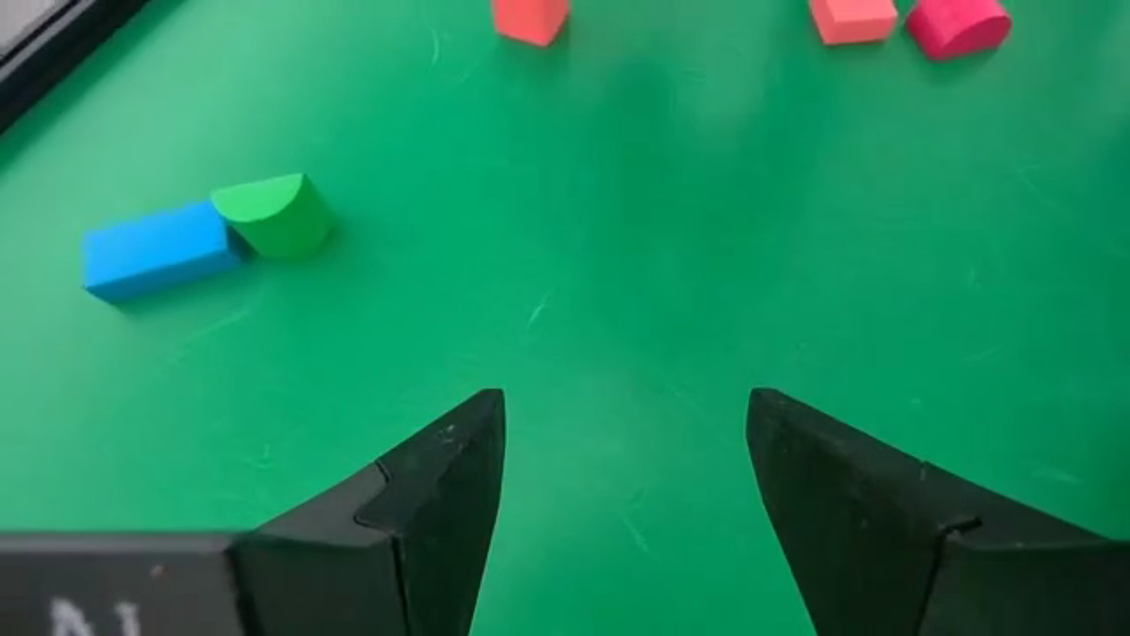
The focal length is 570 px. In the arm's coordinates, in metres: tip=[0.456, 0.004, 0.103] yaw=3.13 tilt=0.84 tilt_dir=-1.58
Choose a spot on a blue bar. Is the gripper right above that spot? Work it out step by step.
Blue bar: at (158, 251)
Going straight down, the gripper lands at: (601, 516)
Offset right in the image ≈ -0.186 m
Offset up in the image ≈ 0.105 m
Image right, in the arm's axes = (cos(yaw), sin(yaw)) = (cos(3.13), sin(3.13)) = (-1.000, 0.012)
Image up, in the arm's axes = (-sin(yaw), cos(yaw)) = (-0.012, -1.000)
Move = offset right × image right + offset up × image up = -0.186 × (-1.000, 0.012) + 0.105 × (-0.012, -1.000) = (0.185, -0.107) m
Target = tip + move = (0.456, 0.004) + (0.185, -0.107) = (0.641, -0.103) m
Distance to move = √(0.185² + (-0.107)²) = 0.214 m
Lined up (within 0.02 m)? 0.214 ≥ 0.02, so no
